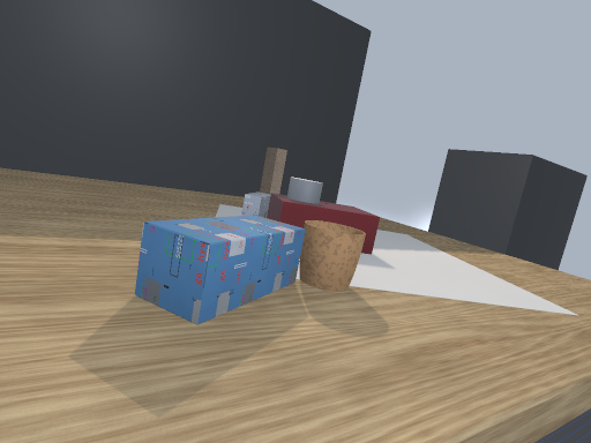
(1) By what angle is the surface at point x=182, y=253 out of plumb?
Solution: 0 deg
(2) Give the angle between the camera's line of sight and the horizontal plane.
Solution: 9 deg
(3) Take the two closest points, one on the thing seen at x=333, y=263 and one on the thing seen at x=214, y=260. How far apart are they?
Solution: 4 mm
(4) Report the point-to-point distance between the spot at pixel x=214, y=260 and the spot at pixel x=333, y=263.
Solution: 116 mm
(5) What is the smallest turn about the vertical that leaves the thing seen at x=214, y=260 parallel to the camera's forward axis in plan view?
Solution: 26 deg
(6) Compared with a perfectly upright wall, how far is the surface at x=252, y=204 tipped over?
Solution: 0 deg
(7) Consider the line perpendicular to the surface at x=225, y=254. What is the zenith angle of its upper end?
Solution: 90 deg
